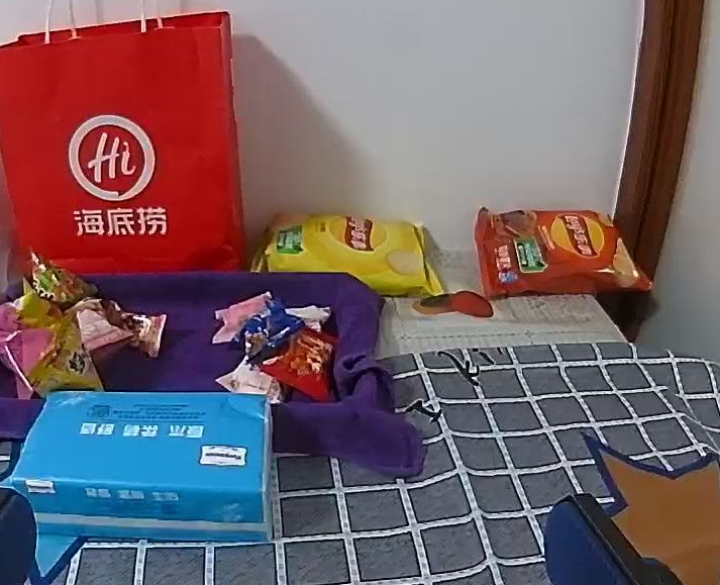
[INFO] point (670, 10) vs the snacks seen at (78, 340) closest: The snacks seen at (78, 340)
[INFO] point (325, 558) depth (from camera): 34.6 centimeters
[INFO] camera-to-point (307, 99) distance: 63.3 centimeters
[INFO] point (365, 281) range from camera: 61.3 centimeters
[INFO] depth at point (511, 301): 64.0 centimeters
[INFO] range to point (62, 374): 39.2 centimeters
